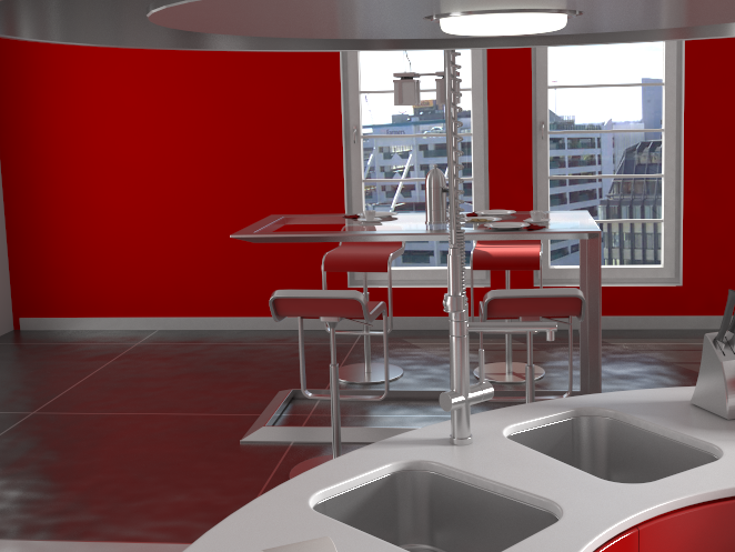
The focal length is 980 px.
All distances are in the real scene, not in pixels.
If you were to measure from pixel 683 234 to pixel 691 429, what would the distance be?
15.4 ft

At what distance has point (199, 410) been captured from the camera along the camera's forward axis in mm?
5297

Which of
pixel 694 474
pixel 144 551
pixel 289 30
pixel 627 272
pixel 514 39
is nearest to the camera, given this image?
pixel 289 30

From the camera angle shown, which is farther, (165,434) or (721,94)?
(721,94)

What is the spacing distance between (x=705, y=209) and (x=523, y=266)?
1802 millimetres

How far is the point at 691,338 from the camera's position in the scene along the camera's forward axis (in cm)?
641

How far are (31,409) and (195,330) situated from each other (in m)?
1.84

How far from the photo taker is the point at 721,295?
21.6 ft

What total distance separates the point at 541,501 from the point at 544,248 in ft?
16.8

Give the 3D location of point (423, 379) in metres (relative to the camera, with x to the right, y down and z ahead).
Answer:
(0.33, 0.59, 5.71)

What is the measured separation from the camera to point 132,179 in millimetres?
7046

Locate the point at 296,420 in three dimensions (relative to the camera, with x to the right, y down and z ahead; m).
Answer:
(-0.36, 0.73, 5.07)

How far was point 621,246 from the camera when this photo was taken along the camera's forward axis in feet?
22.2

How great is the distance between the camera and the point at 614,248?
266 inches

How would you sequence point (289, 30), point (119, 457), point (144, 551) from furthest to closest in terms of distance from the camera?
point (119, 457) > point (144, 551) > point (289, 30)

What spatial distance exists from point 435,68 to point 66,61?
8.55ft

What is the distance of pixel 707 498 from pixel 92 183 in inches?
236

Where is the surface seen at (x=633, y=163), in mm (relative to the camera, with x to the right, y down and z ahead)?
(1821, -767, 6647)

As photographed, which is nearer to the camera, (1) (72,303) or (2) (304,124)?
(2) (304,124)

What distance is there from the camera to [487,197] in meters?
6.83

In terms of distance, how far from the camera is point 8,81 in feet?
23.1

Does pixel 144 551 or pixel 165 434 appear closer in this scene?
pixel 144 551

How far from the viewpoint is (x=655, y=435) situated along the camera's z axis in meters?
2.16
